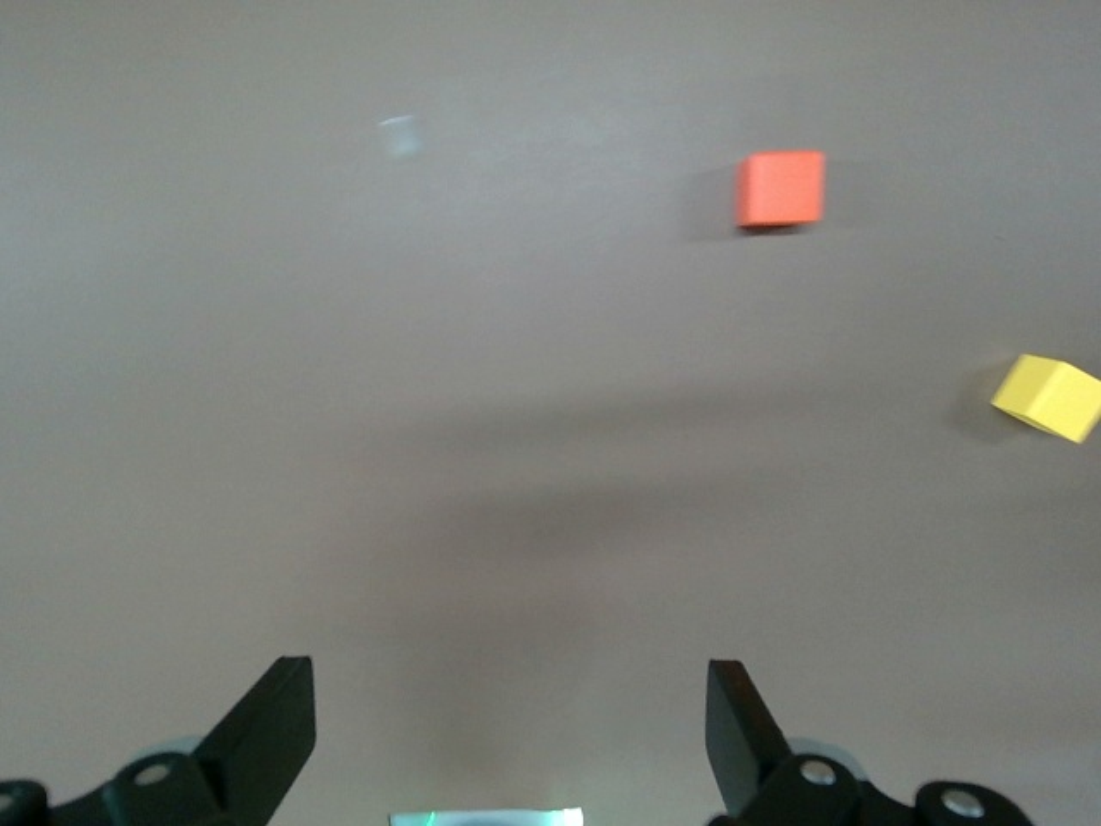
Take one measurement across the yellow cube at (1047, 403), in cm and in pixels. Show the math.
Actual size ≈ 5.6 cm
Edge pixels: (1035, 429), (1068, 363)
Apparent size = √((1068 − 1035)² + (429 − 363)²) = 74 px
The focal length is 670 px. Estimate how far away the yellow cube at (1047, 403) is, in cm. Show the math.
Distance = focal length × actual size ÷ apparent size = 670 × 5.6 ÷ 74 = 50.7 cm
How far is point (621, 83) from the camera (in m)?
0.510
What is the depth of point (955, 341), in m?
0.550
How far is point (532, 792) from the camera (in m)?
0.663
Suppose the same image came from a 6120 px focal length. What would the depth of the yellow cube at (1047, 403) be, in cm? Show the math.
Distance = focal length × actual size ÷ apparent size = 6120 × 5.6 ÷ 74 = 463.1 cm
